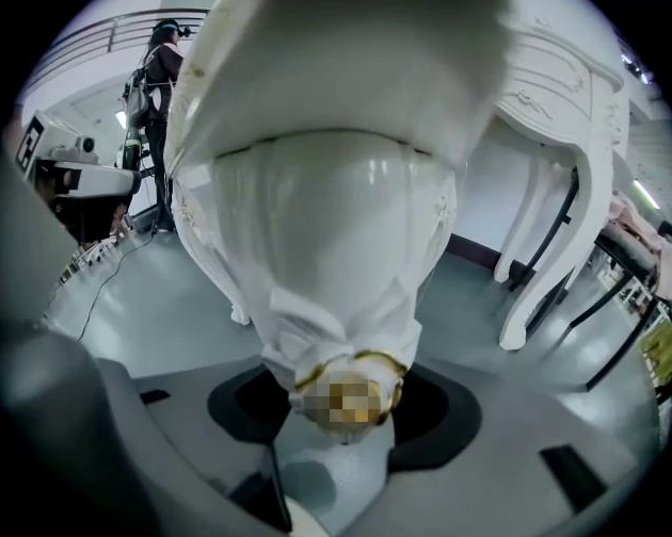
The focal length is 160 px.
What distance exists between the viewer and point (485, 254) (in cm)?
59.0

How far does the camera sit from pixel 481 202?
51.5 centimetres

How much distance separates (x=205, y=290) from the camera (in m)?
0.541

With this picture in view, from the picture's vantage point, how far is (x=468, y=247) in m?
0.635

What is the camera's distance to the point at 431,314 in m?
0.508

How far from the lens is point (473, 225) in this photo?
23.00 inches

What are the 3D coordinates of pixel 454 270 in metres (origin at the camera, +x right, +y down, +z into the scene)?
(0.536, 0.006, 0.627)

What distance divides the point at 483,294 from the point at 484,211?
0.357m

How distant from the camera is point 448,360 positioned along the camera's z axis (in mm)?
387

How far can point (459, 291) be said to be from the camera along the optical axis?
1.815 feet

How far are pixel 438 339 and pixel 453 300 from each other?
0.181 meters

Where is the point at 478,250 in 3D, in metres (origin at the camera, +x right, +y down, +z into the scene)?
(0.673, -0.086, 0.610)

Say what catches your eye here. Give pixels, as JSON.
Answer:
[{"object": "dressing table", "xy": [561, 100]}, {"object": "stool", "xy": [329, 208]}]
